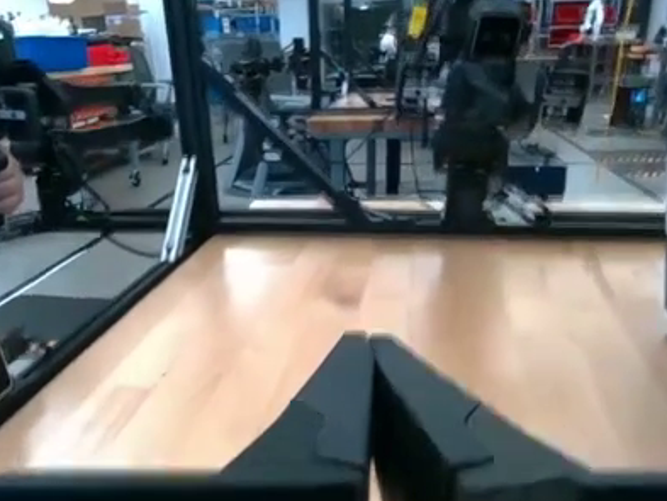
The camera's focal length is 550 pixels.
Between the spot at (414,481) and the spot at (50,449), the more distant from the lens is the spot at (50,449).
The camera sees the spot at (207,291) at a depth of 60 centimeters.
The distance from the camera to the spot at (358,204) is 75 centimeters.
